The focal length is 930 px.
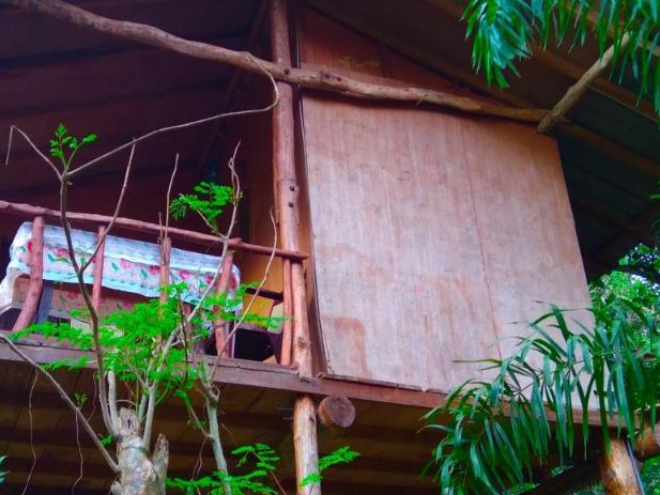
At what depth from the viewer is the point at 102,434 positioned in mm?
5111

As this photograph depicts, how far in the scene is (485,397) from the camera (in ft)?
15.9

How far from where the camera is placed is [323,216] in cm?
588

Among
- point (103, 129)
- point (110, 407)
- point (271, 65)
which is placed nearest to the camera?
point (110, 407)

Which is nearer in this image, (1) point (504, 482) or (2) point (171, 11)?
(1) point (504, 482)

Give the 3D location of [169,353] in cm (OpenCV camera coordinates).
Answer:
(-69, 45, 394)

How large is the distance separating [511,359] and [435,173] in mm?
2390

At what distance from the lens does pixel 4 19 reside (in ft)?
20.6

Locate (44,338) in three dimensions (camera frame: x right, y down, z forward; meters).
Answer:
(-1.38, 0.44, 4.42)

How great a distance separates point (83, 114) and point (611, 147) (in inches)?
163

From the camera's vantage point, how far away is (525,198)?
6664 mm

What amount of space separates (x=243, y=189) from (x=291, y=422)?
335cm

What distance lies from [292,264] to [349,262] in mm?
481

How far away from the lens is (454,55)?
7.13m

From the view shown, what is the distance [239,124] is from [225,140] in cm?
30

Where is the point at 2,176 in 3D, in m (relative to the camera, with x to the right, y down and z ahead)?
(-2.72, -0.59, 7.57)

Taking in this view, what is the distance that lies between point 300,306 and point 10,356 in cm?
168

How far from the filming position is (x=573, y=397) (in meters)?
5.86

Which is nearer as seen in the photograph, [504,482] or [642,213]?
[504,482]

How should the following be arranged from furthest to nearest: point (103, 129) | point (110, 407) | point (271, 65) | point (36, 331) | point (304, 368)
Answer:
1. point (103, 129)
2. point (271, 65)
3. point (304, 368)
4. point (36, 331)
5. point (110, 407)

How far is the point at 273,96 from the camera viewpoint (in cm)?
698

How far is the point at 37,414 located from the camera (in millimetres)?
4893
